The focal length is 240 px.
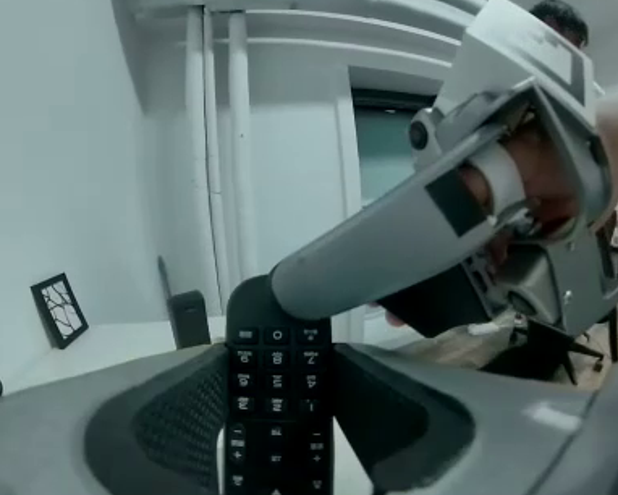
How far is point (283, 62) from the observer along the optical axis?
110.8cm

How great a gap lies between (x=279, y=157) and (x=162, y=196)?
62.9cm

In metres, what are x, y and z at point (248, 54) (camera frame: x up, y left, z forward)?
(1.026, 0.300, 1.044)

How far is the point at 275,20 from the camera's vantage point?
98.3 centimetres

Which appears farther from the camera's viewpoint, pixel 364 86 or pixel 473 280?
pixel 364 86

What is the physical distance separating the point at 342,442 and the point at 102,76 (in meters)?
1.17

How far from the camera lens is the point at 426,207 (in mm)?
75

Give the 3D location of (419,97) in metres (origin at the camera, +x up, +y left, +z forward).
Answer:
(1.156, -0.901, 1.666)

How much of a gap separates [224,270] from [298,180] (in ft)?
1.98

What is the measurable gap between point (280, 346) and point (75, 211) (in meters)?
0.75

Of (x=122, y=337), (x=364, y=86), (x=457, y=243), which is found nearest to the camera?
(x=457, y=243)

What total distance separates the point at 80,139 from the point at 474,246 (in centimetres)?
89.4

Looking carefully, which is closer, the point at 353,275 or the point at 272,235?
the point at 353,275

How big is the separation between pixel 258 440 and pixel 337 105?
57.27 inches

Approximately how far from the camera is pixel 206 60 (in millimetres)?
844

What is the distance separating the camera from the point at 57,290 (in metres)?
0.39

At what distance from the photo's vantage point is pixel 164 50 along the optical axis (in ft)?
2.98

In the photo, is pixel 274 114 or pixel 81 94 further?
pixel 274 114

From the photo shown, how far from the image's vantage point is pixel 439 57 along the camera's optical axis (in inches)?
54.22

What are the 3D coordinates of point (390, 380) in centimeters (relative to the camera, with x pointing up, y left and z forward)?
(-4.0, -2.5, 6.8)

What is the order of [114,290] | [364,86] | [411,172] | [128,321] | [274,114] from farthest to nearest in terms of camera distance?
1. [411,172]
2. [364,86]
3. [274,114]
4. [128,321]
5. [114,290]

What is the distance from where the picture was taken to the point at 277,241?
49.96 inches

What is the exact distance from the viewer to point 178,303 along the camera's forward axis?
24.2cm
